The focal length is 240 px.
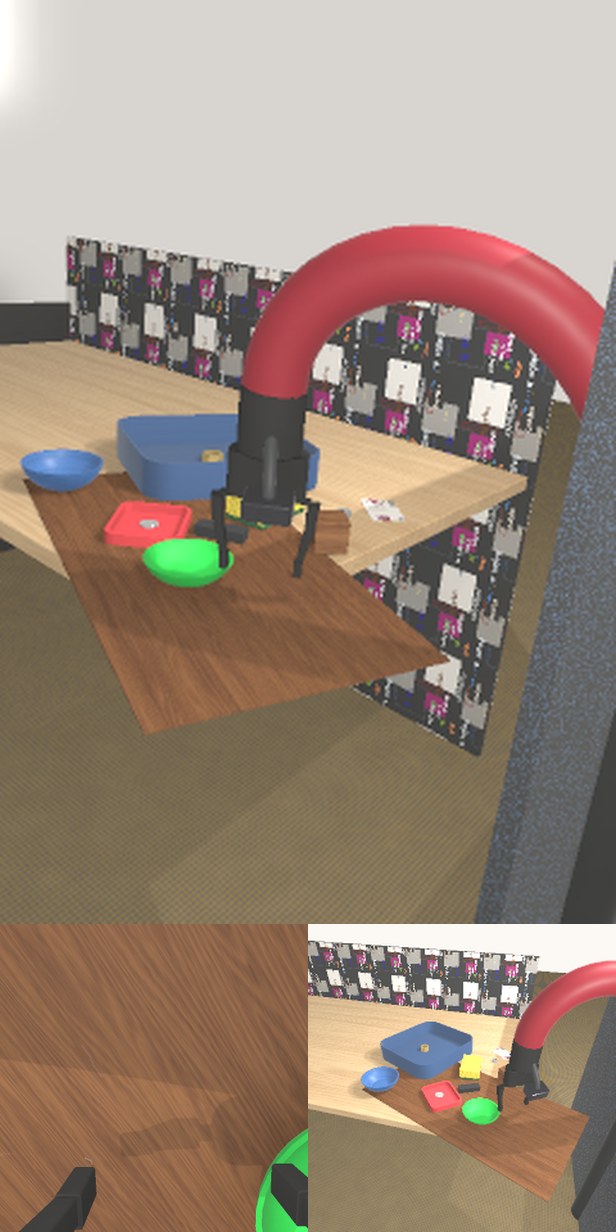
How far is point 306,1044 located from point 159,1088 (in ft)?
0.265

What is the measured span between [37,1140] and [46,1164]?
0.050 feet

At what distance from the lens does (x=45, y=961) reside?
11.8 cm

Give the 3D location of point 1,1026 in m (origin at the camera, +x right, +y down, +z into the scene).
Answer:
(-0.079, -0.027, 0.125)

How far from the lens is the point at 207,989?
12.0cm

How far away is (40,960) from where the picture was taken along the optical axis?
4.66 inches

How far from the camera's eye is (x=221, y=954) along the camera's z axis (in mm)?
117

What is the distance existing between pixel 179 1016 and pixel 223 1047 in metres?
0.028

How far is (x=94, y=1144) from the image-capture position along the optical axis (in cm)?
13.8

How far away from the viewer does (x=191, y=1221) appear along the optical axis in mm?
147

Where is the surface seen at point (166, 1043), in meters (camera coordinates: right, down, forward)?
(0.007, -0.018, 0.126)

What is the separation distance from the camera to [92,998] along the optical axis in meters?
0.122

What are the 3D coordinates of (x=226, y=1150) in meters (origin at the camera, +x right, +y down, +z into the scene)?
(0.042, 0.042, 0.137)

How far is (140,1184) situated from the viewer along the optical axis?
14.2 cm

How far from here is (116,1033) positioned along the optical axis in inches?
4.92
